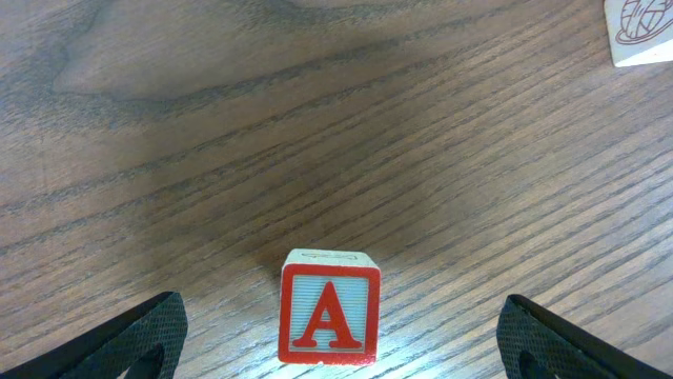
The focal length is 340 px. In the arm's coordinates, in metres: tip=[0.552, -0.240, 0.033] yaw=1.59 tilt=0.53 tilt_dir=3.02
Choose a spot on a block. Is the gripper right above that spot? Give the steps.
Block: at (330, 280)
Spot straight below the gripper: (334, 306)
Error right in the image ≈ -0.001 m
Error up in the image ≈ 0.007 m
Image right, in the arm's axes = (cos(yaw), sin(yaw)) = (cos(1.59), sin(1.59)) = (-0.019, 1.000)
Image up, in the arm's axes = (-sin(yaw), cos(yaw)) = (-1.000, -0.019)
Move = error right × image right + error up × image up = -0.001 × (-0.019, 1.000) + 0.007 × (-1.000, -0.019) = (-0.007, -0.001) m
Target = tip + move = (0.552, -0.240) + (-0.007, -0.001) = (0.545, -0.241) m
Length of the move = √((-0.007)² + (-0.001)²) = 0.007 m
Lined up (within 0.02 m)? 0.007 < 0.02, so yes
